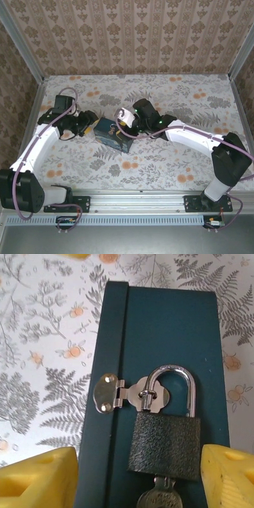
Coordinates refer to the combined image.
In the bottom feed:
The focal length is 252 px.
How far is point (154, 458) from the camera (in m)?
0.111
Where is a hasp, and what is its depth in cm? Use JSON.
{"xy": [115, 392], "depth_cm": 13.3}
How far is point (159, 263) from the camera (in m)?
0.353
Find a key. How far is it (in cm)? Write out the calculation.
Position in the image: (161, 504)
Endpoints: (140, 496), (180, 496)
Apparent size = 180 - 140 = 40 px
Real size ~ 1.7 cm
Distance = focal length * real size / apparent size = 252 * 1.7 / 40 = 10.7 cm
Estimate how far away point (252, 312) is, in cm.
31.3
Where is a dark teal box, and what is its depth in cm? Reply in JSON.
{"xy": [154, 330], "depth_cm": 15.5}
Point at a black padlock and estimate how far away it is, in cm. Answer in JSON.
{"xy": [165, 442], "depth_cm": 11.4}
